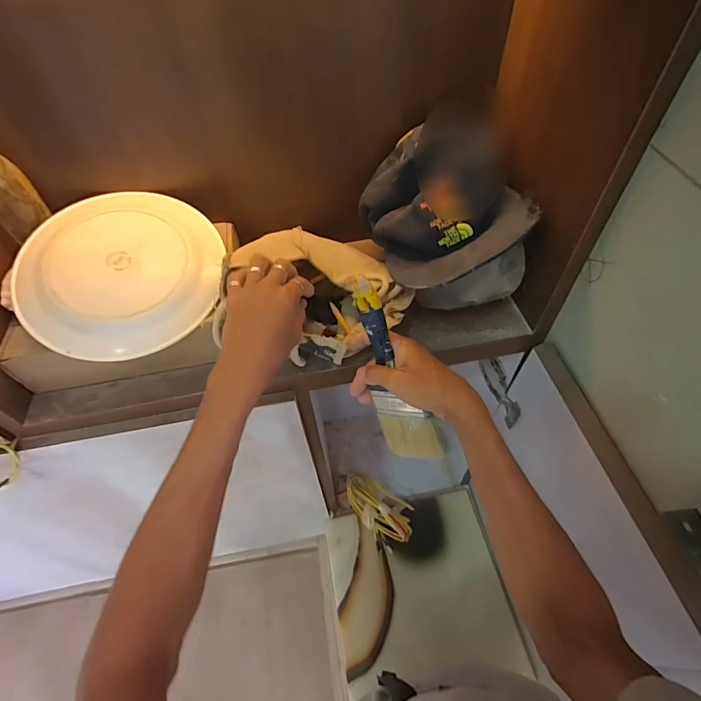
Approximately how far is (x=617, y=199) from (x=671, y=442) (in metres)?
0.236

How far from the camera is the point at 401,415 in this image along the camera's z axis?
0.459 metres

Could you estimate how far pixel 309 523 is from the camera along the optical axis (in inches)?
40.59

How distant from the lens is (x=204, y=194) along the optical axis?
553 millimetres

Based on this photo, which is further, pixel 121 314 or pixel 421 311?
pixel 421 311

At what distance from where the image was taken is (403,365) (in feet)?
1.346

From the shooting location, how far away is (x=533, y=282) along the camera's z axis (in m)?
0.503

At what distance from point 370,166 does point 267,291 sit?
11.29 inches

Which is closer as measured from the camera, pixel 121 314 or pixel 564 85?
pixel 564 85

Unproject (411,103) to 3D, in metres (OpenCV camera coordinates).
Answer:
(0.079, -0.320, 0.514)

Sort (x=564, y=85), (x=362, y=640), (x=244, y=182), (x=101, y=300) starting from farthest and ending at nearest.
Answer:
(x=362, y=640) > (x=244, y=182) > (x=101, y=300) > (x=564, y=85)

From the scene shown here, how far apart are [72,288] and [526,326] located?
55.5 centimetres

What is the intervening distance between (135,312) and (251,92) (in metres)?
0.309

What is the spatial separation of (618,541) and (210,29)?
28.38 inches

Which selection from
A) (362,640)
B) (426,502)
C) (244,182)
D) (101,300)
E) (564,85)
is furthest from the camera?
(426,502)

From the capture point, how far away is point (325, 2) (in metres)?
0.454

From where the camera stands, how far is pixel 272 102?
511 mm

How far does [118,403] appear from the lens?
0.490 meters

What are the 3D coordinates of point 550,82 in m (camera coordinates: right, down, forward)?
(0.204, -0.272, 0.403)

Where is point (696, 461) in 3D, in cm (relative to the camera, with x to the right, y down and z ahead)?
(30.9, 9.9, 35.5)

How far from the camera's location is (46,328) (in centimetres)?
42.7

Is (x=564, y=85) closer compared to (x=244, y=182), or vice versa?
(x=564, y=85)

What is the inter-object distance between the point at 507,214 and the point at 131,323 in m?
0.449
